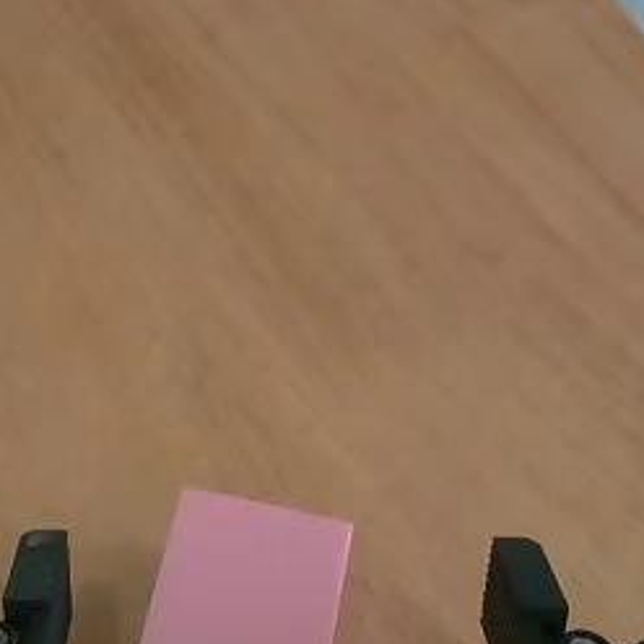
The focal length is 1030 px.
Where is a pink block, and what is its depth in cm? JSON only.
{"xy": [250, 608], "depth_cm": 16.5}
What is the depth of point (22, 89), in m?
0.279
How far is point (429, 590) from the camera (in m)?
0.197
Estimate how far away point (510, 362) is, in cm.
22.7
